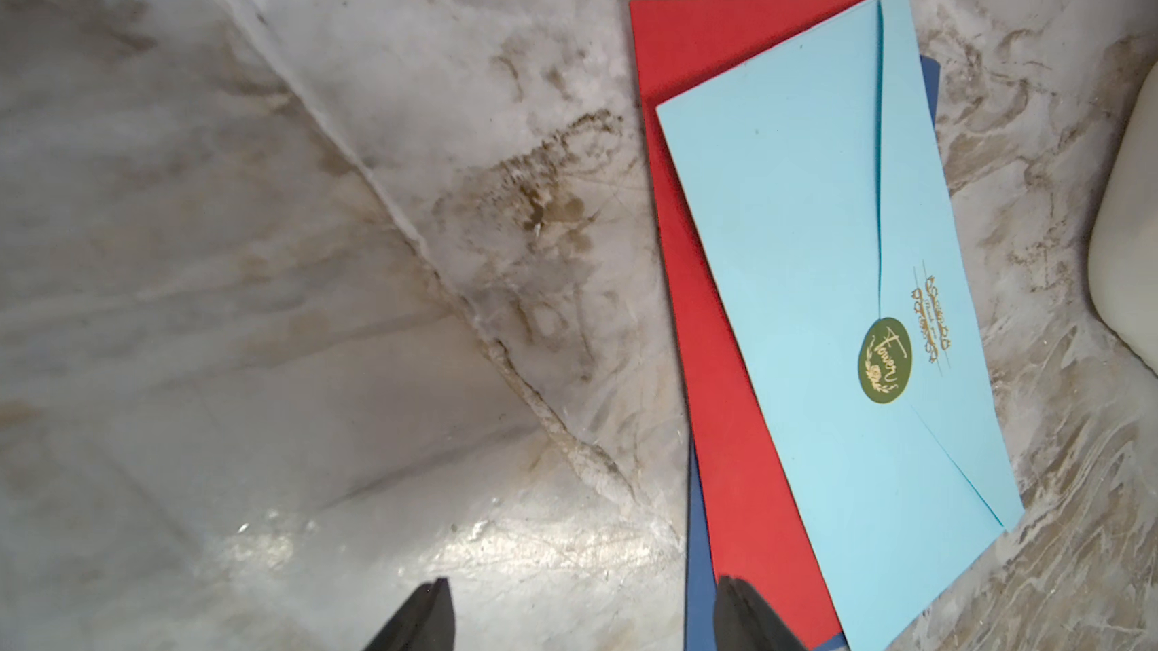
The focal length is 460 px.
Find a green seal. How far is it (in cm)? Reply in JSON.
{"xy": [885, 350], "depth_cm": 18.3}
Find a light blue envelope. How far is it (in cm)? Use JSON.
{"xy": [803, 144], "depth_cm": 15.9}
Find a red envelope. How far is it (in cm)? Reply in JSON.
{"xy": [695, 36], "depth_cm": 14.0}
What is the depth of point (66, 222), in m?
0.094
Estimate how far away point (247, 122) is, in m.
0.103
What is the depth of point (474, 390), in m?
0.127
